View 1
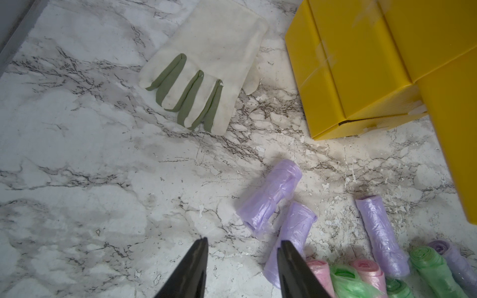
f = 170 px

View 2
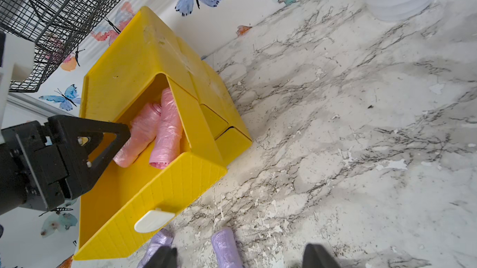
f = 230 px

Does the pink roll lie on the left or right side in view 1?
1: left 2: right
2
